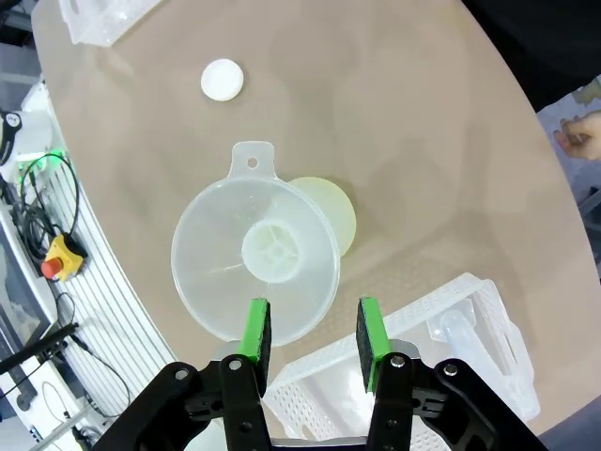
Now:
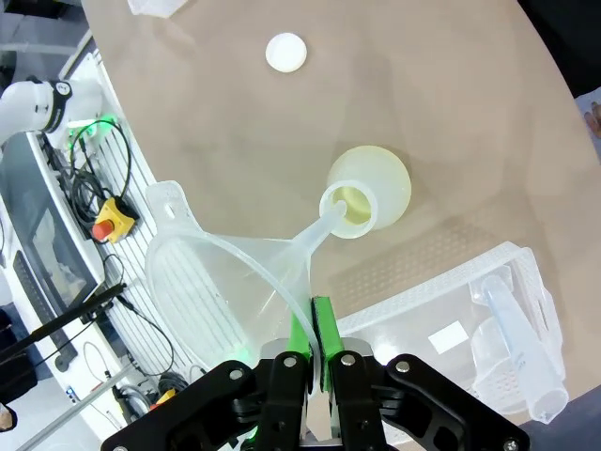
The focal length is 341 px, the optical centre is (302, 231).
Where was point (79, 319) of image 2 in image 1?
[35, 358]
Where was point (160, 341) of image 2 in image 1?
[115, 382]
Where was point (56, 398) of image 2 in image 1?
[21, 438]
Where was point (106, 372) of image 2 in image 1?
[65, 413]
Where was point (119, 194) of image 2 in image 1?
[68, 230]
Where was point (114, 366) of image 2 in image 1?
[72, 407]
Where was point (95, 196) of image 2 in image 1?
[46, 233]
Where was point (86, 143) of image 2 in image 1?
[36, 177]
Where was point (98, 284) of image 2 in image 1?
[51, 323]
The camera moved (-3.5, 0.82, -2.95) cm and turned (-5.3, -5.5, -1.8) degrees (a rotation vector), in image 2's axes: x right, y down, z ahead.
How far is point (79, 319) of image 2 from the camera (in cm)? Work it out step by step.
In image 1: (35, 358)
Lens distortion: too large to triangulate
Depth ≈ 83.9 cm
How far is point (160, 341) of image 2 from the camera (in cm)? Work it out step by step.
In image 1: (115, 382)
Lens distortion: too large to triangulate
Depth ≈ 81.3 cm
